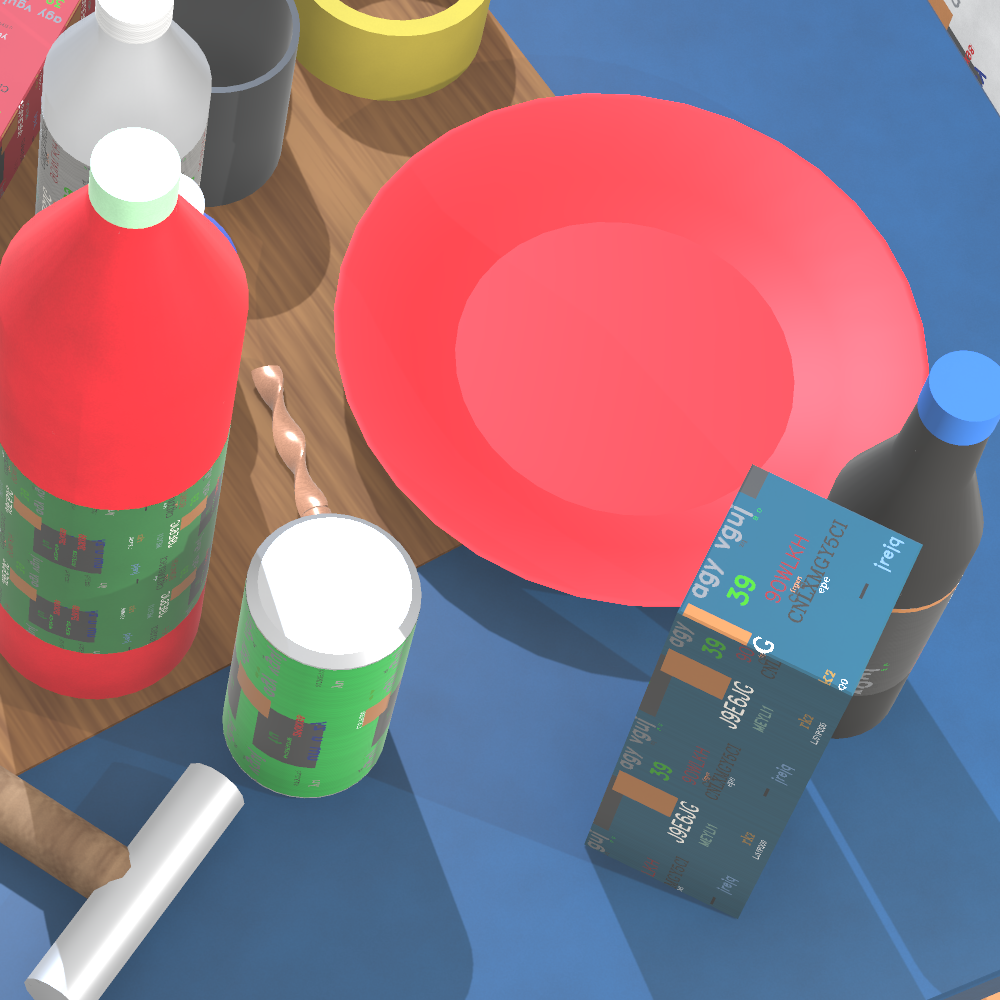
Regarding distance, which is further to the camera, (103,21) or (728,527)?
(103,21)

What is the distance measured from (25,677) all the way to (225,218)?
0.239m

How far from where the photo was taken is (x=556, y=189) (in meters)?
1.576

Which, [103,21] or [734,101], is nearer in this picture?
[103,21]

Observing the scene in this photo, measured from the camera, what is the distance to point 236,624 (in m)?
1.457

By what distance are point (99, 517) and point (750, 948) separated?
322 mm

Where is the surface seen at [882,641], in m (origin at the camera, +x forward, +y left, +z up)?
(1.398, -0.149, -0.055)

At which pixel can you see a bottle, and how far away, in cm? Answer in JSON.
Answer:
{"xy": [113, 422], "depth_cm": 124.5}

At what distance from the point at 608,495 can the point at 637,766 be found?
179mm

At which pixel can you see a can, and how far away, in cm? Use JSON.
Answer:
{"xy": [319, 654], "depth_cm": 132.2}

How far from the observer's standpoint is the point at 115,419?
124.3cm

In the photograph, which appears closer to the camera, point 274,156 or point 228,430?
point 228,430

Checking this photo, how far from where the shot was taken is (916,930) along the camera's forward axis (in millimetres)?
1436

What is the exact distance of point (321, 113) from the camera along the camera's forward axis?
1.589 meters

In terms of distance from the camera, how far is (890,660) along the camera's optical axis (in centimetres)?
141.4

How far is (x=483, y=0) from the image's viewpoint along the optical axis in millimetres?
1572

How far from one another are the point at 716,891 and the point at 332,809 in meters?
0.156

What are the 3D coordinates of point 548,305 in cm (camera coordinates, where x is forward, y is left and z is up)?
(155.1, -2.1, 8.4)

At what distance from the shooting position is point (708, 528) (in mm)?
1503
